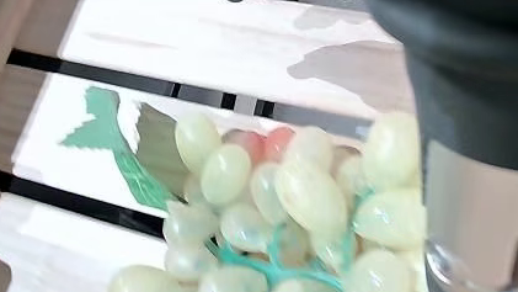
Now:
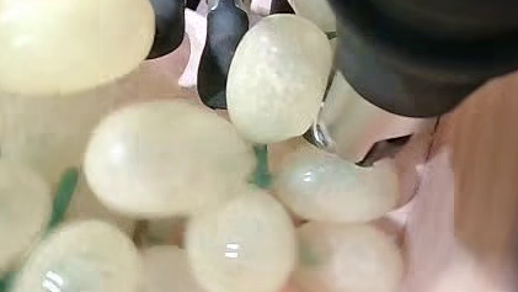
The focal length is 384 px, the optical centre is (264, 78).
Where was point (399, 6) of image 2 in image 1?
on the gripper
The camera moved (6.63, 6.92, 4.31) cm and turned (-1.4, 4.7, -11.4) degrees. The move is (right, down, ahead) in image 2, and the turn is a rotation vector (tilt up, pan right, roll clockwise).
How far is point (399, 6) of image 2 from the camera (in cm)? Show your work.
Match in image 1: it moves with the camera, so can't triangulate
Depth by eye ≈ 6.3 cm
